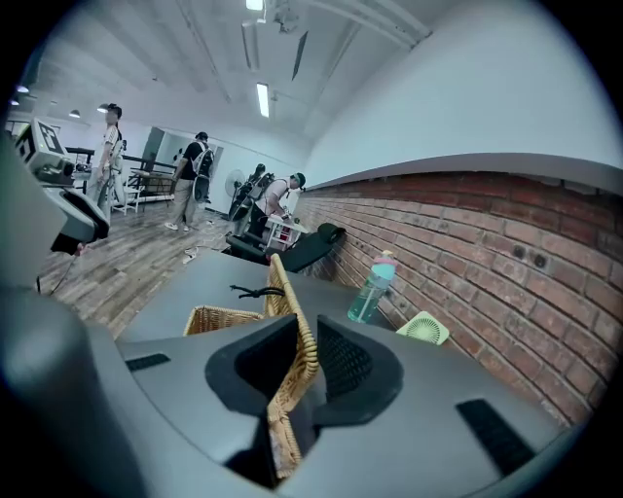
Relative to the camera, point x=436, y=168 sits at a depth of 0.47m.
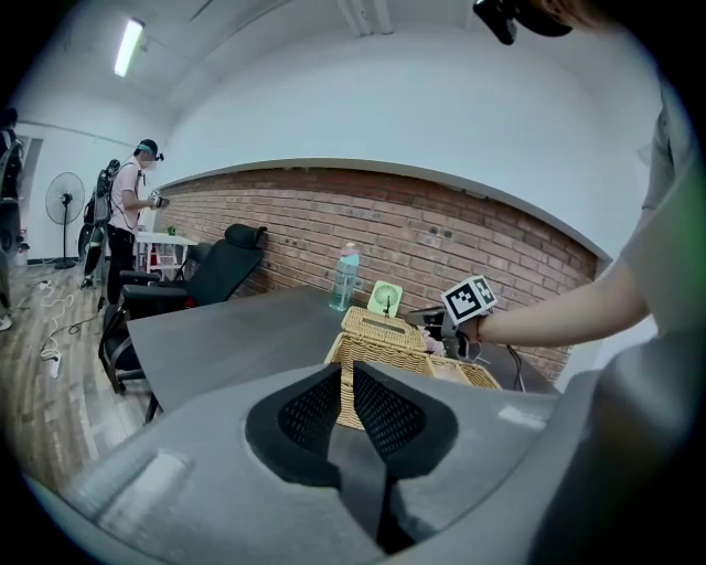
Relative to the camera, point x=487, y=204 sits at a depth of 0.65m.
